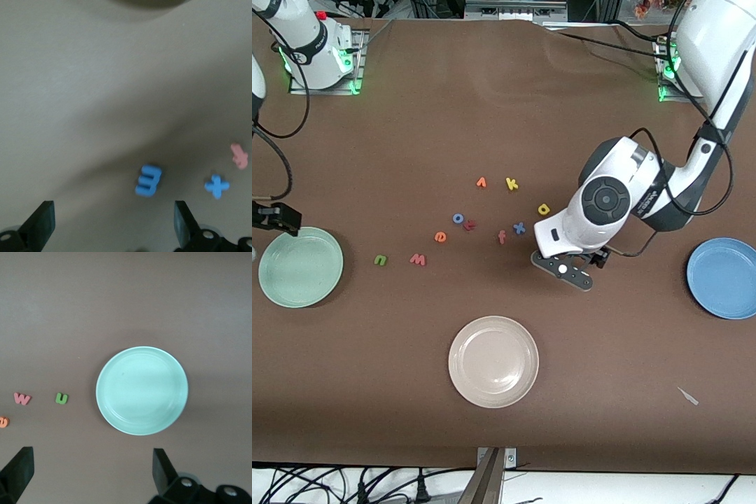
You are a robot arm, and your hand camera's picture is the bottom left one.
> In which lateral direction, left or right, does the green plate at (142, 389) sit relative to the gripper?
right
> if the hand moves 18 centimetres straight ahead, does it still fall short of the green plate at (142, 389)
Yes.
